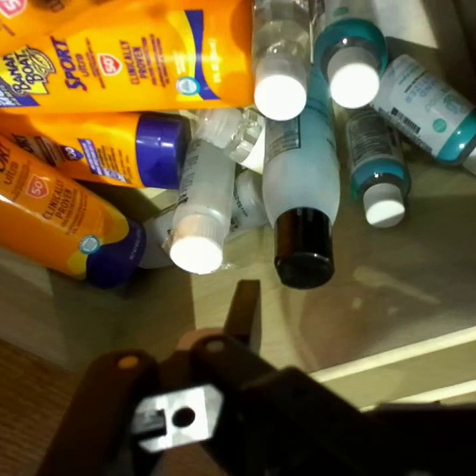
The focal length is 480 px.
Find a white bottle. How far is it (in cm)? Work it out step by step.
Position in the image: (276, 93)
Edges: (252, 59), (309, 60)
Size in pixels = sqrt((309 - 252)^2 + (60 - 59)^2) = 57 px
True size: about 2.7 cm
Distance = focal length * true size / size in pixels = 480 * 2.7 / 57 = 22.7 cm
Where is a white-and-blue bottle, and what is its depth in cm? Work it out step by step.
Position in the image: (349, 47)
Edges: (313, 54), (387, 54)
Size in pixels = 387 - 313 = 74 px
True size: about 3.4 cm
Distance = focal length * true size / size in pixels = 480 * 3.4 / 74 = 22.1 cm
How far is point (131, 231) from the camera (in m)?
0.338
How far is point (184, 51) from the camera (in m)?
0.244
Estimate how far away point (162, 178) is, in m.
0.308
